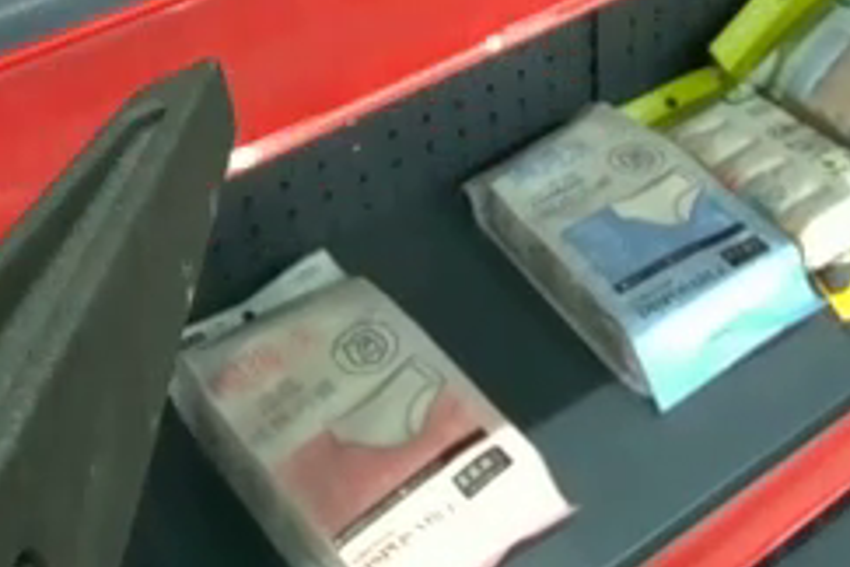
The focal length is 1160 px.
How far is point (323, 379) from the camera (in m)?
0.646
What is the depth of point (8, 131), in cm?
23.6
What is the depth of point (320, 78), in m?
0.264
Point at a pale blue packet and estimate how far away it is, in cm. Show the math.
Position in the image: (655, 260)
Opposite edges: (567, 316), (714, 182)
Apparent span = √((714 − 567)² + (316 − 182)²) = 199 px
Actual span ≈ 12.7 cm
Depth = focal length × actual span / apparent span = 1160 × 12.7 / 199 = 74.0 cm
